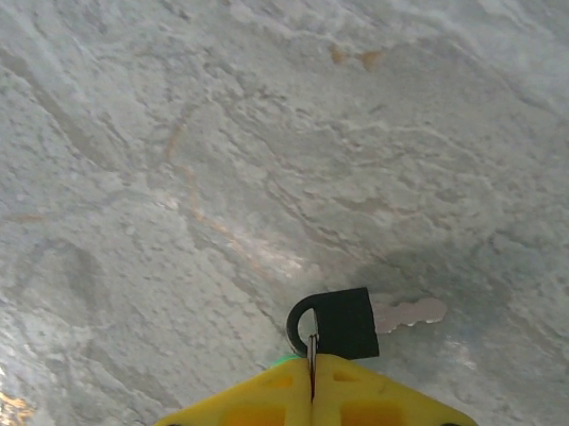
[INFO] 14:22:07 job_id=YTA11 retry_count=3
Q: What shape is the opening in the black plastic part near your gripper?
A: The opening is rounded, like a curved loop.
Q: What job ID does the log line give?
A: YTA11
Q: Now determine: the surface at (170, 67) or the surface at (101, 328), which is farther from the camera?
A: surface at (101, 328)
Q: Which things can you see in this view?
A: I can see a key with a black head, my yellow gripper jaws, a bit of something green behind them, and a grey marbled surface.
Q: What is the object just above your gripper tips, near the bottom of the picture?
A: It is a key with a black plastic head and a silver-coloured metal blade.
